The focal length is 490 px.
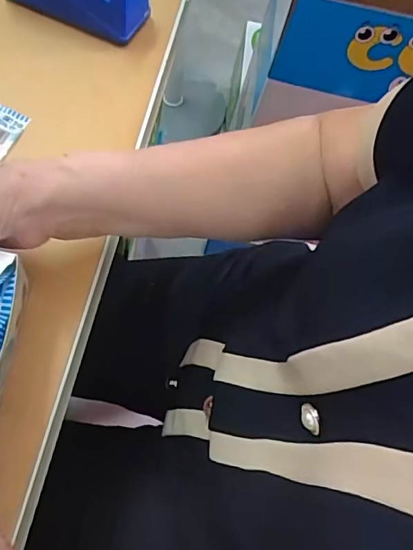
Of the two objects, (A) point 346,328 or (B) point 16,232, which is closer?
(A) point 346,328

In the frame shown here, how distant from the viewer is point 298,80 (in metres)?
0.559

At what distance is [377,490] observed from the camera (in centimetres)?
23.0

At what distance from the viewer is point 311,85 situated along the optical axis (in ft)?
1.843

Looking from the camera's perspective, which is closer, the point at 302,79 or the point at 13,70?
the point at 13,70

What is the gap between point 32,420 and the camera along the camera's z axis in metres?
0.340

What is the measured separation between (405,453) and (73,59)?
42.7 cm

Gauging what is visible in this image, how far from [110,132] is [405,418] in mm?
364

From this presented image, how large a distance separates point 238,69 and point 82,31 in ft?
2.562

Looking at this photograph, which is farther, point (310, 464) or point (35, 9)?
point (35, 9)

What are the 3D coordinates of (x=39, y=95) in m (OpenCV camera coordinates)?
(-0.162, -0.176, 0.447)

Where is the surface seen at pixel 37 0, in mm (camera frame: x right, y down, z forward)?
(-176, -287, 469)

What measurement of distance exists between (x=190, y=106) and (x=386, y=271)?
1.118 meters

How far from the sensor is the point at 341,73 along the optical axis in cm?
54.1

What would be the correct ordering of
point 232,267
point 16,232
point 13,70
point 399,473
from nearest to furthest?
point 399,473 → point 16,232 → point 13,70 → point 232,267

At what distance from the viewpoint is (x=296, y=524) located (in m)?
0.280

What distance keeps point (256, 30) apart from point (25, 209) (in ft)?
3.234

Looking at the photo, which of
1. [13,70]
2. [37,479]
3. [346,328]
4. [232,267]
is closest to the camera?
[346,328]

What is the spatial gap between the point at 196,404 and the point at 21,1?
1.455 feet

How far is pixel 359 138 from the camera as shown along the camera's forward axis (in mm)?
358

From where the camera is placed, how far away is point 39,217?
0.297 m

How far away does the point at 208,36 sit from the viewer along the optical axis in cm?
138.4

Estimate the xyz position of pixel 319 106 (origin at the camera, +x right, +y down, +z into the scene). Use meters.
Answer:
(0.134, -0.203, 0.586)
